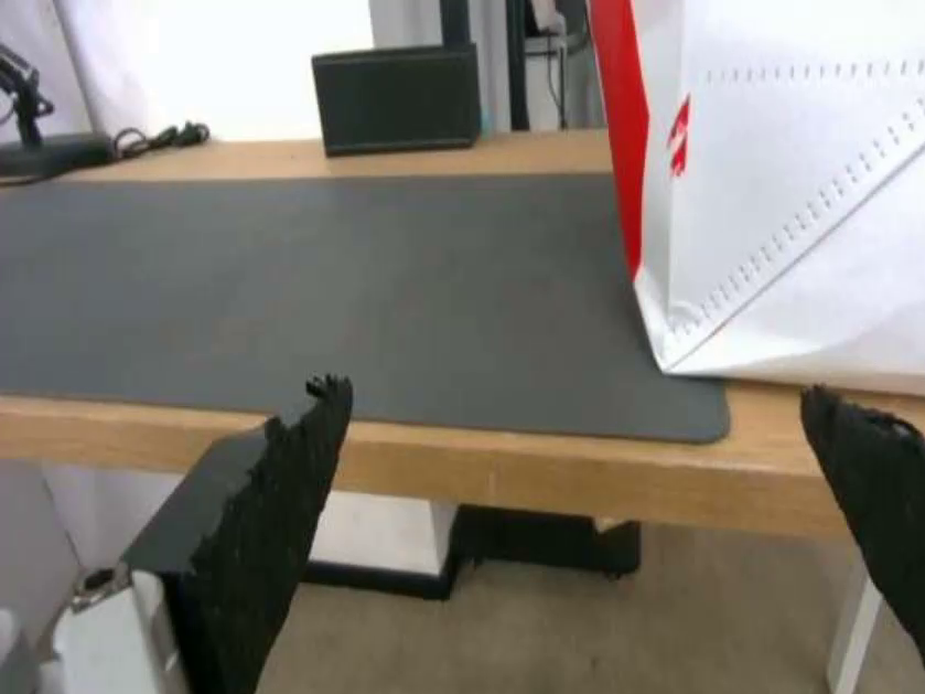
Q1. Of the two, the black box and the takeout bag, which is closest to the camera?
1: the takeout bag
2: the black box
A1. 1

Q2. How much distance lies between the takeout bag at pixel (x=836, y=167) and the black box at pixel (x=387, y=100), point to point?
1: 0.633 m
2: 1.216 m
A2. 1

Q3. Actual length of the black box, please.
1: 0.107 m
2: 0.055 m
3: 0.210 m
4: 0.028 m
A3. 3

